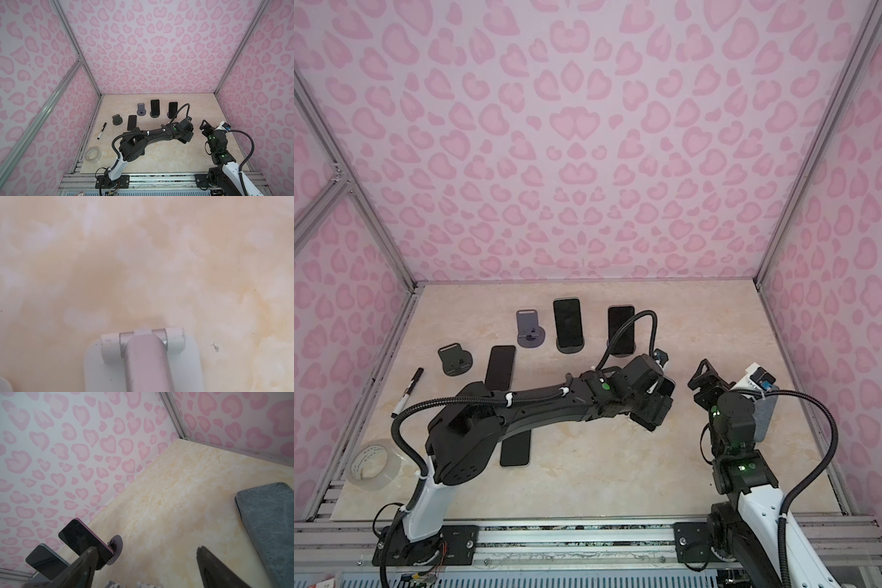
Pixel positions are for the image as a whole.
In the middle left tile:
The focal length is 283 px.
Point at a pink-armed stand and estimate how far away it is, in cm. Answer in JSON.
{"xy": [152, 386], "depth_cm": 12.4}
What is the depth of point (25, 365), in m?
0.16
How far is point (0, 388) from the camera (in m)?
0.15
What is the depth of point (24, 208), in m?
0.18
